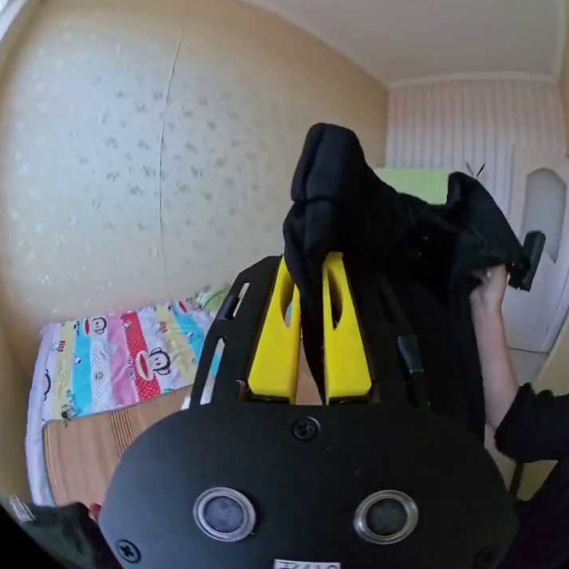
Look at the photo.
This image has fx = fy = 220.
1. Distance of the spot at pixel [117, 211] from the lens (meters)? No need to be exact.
1.18 m
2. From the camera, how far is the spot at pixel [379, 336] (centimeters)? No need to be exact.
8 cm
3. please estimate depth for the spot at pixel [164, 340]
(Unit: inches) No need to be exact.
45 in
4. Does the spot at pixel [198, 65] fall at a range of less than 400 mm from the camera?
no
